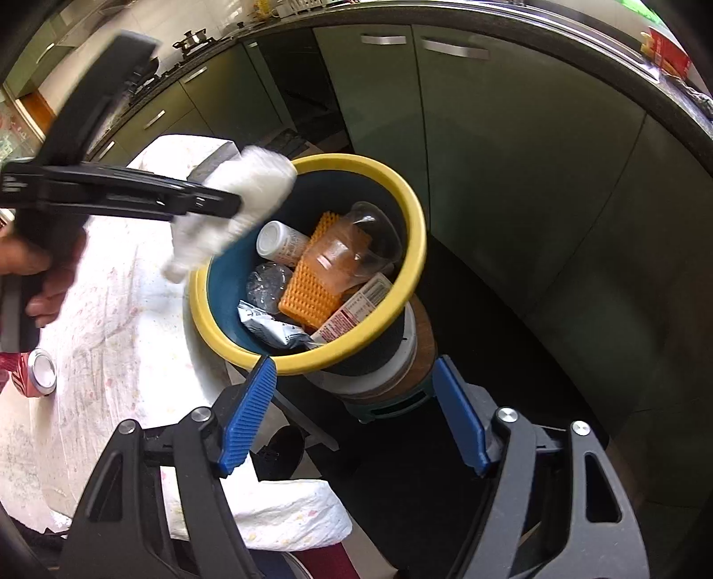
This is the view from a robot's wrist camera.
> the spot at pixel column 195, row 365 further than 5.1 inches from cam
Yes.
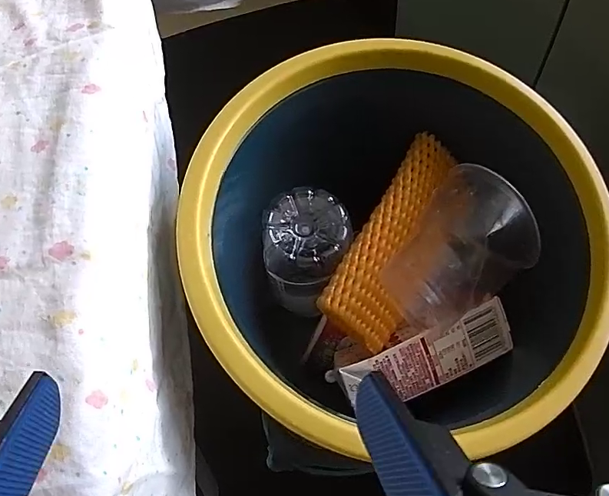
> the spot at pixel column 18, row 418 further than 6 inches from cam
No.
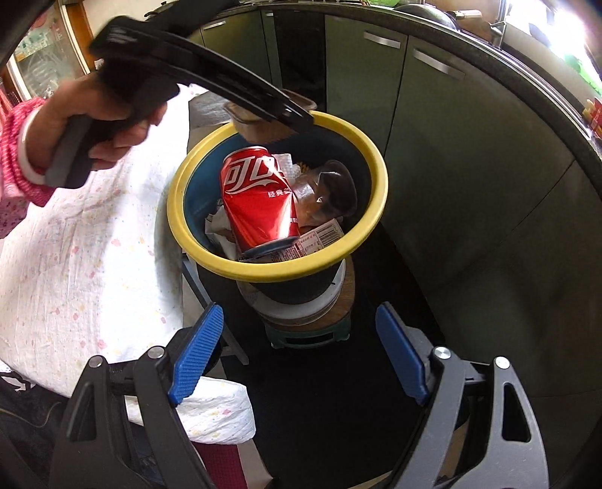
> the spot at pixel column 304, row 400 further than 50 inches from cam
No.
